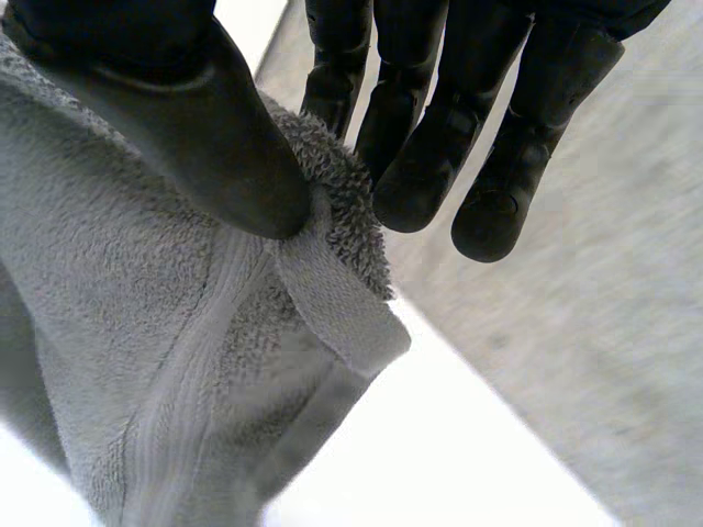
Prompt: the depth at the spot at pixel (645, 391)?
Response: About 577 mm.

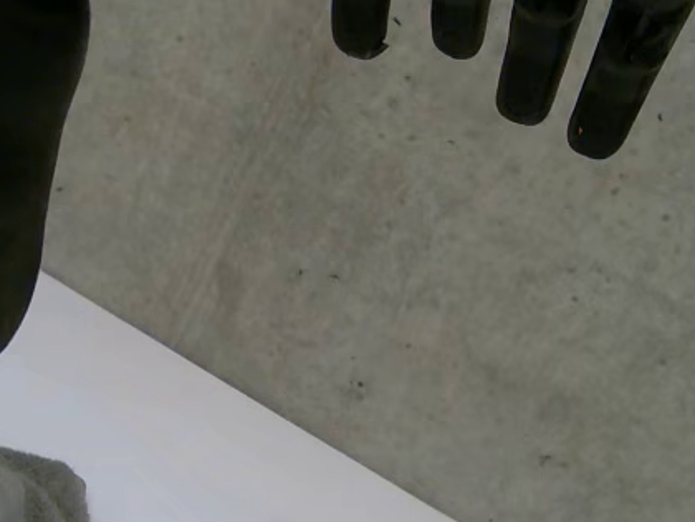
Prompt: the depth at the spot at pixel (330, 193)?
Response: About 687 mm.

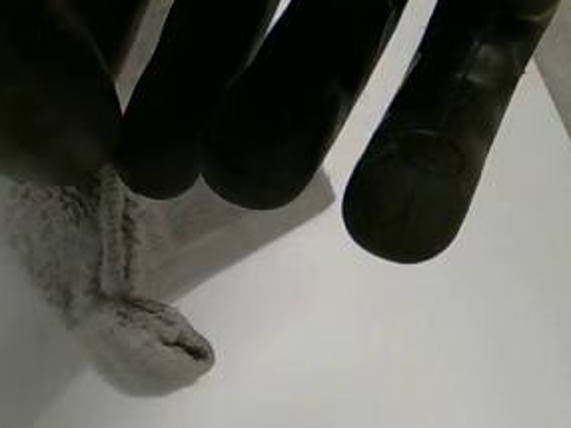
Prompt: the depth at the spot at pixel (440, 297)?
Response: About 516 mm.

